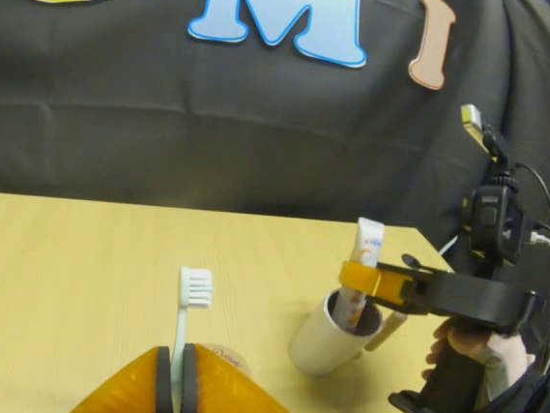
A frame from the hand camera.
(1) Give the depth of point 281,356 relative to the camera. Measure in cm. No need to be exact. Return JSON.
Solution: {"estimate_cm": 36}
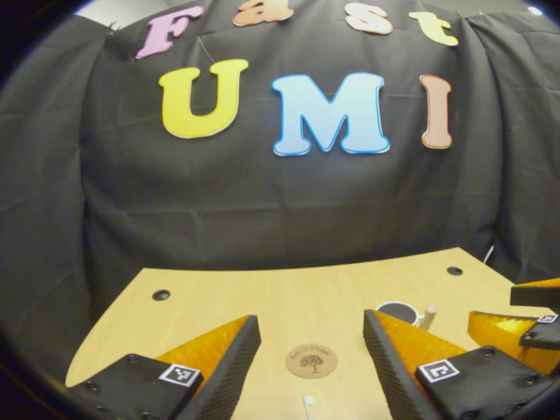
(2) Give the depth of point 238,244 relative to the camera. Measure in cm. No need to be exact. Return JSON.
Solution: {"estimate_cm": 86}
